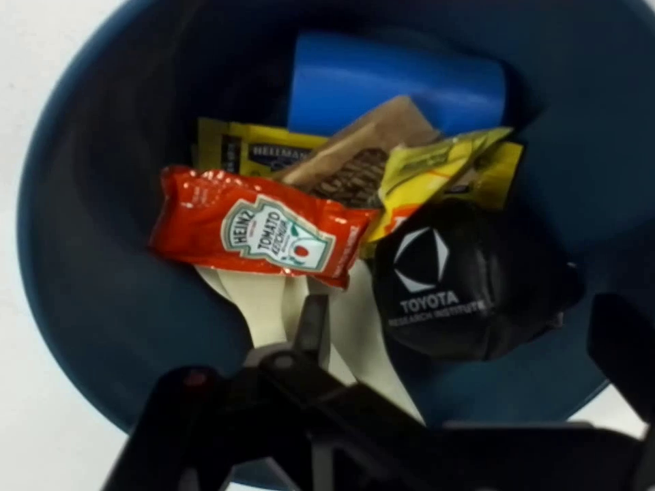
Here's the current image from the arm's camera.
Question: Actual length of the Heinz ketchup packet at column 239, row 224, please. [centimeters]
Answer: Probably 6 cm.

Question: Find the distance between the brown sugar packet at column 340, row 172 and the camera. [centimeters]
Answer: Somewhere near 15 cm.

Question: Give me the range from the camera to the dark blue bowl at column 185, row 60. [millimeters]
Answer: The depth is 125 mm.

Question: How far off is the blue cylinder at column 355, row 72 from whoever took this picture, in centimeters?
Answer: The blue cylinder at column 355, row 72 sits about 13 cm away.

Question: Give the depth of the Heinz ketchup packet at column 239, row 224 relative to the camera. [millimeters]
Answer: About 145 mm.

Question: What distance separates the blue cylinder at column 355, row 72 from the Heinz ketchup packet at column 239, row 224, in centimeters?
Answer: Approximately 5 cm.

